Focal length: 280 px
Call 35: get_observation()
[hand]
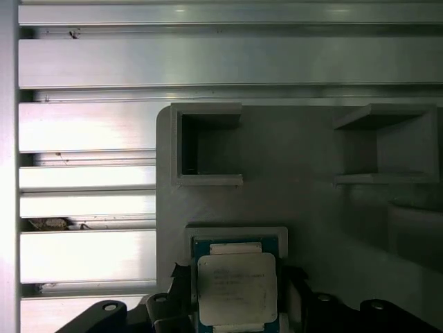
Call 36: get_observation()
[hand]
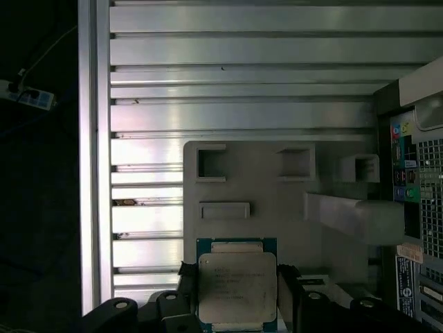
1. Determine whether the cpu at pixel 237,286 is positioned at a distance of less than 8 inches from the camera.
Yep
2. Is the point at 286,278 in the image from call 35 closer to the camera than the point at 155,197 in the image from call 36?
Yep
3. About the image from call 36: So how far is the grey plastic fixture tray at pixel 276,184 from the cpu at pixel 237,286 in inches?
7.4 inches
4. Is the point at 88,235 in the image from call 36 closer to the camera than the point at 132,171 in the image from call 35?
Nope
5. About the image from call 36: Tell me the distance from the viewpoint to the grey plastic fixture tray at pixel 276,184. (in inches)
12.6 inches
